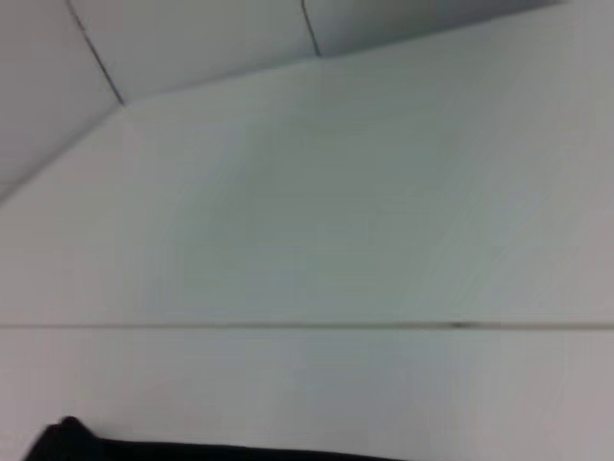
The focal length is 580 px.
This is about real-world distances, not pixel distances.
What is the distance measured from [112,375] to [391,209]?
9.94 inches

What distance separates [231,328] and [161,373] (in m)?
0.057

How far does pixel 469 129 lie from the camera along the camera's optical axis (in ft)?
1.842

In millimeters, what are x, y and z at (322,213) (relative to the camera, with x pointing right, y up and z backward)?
(9, 16, -521)

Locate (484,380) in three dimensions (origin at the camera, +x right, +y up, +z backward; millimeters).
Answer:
(92, -80, -314)

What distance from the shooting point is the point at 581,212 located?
0.405m

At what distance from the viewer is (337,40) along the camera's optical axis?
2.867ft

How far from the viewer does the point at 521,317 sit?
34.3 centimetres

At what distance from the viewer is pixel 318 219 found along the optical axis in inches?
20.28

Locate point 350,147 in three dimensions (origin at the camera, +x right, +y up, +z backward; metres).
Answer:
(0.040, 0.090, -0.618)

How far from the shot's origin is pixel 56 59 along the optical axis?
0.945m

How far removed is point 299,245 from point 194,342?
0.394ft

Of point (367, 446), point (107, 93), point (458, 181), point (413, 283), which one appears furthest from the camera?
point (107, 93)

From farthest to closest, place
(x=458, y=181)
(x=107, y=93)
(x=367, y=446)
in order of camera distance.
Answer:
(x=107, y=93) > (x=458, y=181) > (x=367, y=446)

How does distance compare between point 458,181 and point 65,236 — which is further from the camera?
point 65,236

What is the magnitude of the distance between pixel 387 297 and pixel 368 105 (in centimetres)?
36.1

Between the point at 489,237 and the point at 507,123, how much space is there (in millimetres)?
178

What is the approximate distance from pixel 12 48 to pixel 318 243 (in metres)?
0.670

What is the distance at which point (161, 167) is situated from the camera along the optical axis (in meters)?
0.757

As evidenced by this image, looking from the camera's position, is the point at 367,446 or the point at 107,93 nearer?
the point at 367,446

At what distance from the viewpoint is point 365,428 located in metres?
0.314

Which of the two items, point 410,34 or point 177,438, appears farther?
point 410,34

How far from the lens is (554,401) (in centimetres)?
28.9
